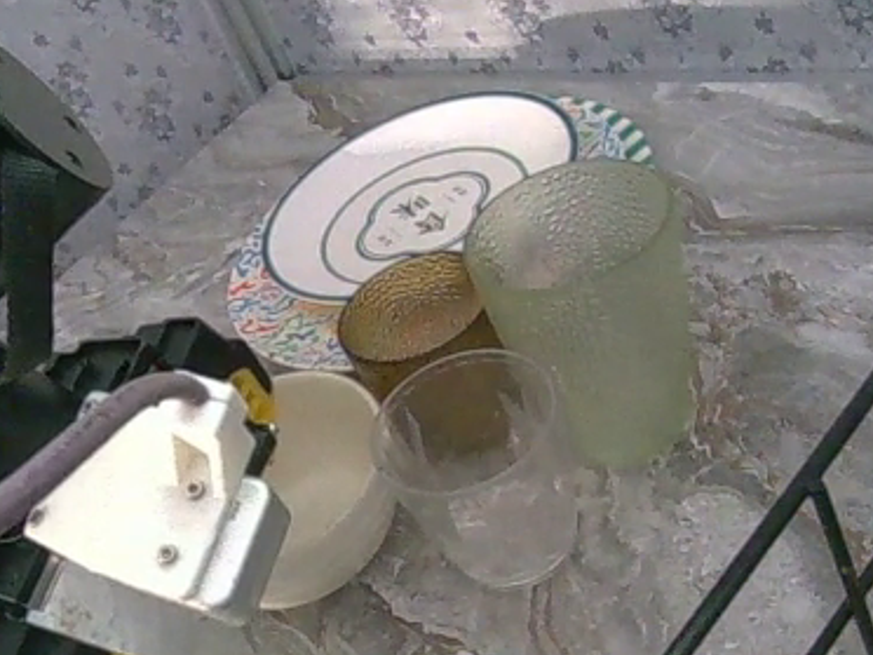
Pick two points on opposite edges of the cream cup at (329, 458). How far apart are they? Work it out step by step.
True size ~ 10.7 cm
Opposite edges: (327, 596), (331, 373)
Size in the image = sqrt((331 - 327)**2 + (596 - 373)**2) = 223 px
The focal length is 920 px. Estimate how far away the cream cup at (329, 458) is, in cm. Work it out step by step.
Distance from the camera = focal length * true size / size in the image = 920 * 10.7 / 223 = 44.1 cm
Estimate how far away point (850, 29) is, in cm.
53.3
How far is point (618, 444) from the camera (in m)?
0.387
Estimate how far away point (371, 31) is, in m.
0.794
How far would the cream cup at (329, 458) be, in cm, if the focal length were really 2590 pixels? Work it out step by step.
Distance from the camera = focal length * true size / size in the image = 2590 * 10.7 / 223 = 124.3 cm
